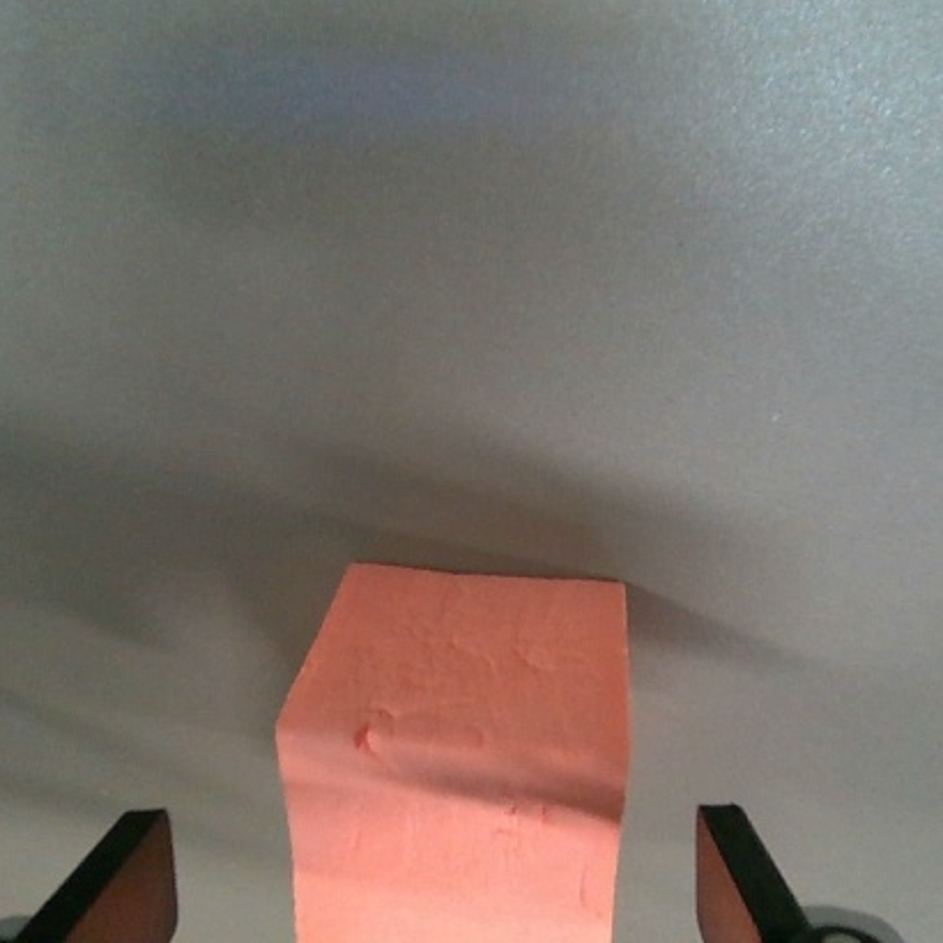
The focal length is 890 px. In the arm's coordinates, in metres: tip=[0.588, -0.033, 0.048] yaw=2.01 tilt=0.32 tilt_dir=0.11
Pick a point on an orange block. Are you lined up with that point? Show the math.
Orange block: at (463, 771)
Where the gripper would land: (437, 828)
Gap right in the image: about 0.006 m
Gap up in the image: about 0.023 m
Image right, in the arm's axes = (cos(yaw), sin(yaw)) = (cos(2.01), sin(2.01)) = (-0.425, 0.905)
Image up, in the arm's axes = (-sin(yaw), cos(yaw)) = (-0.905, -0.425)
Move = gap right * image right + gap up * image up = 0.006 * (-0.425, 0.905) + 0.023 * (-0.905, -0.425) = (-0.023, -0.004) m
Goal = tip + move = (0.588, -0.033) + (-0.023, -0.004) = (0.565, -0.037) m
Length of the move = sqrt((-0.023)^2 + (-0.004)^2) = 0.023 m
Lined up (within 0.02 m)? 0.023 >= 0.02, so no
